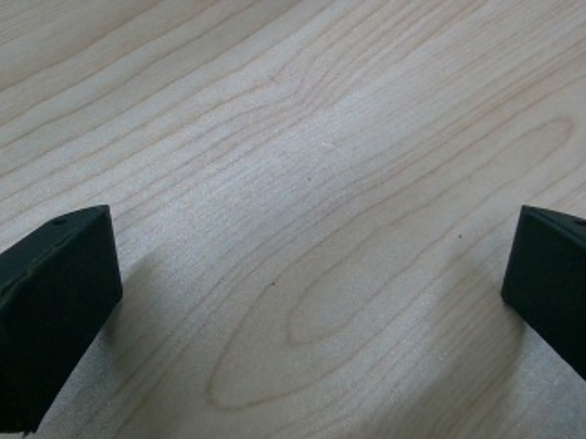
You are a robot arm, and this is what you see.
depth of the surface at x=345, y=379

83 millimeters

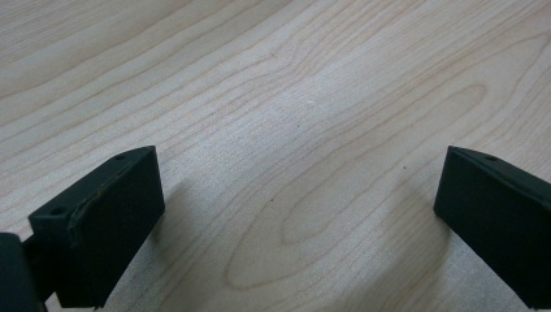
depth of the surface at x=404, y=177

94 millimeters

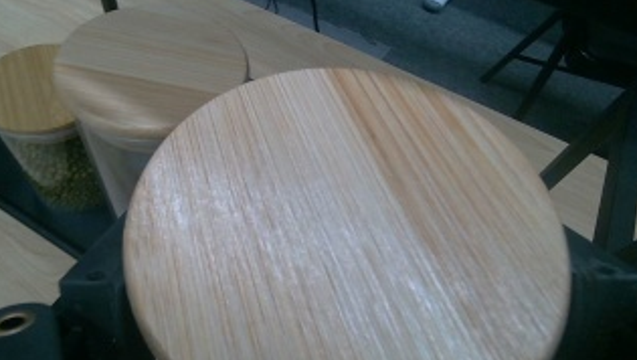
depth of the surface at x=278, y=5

1702 millimeters

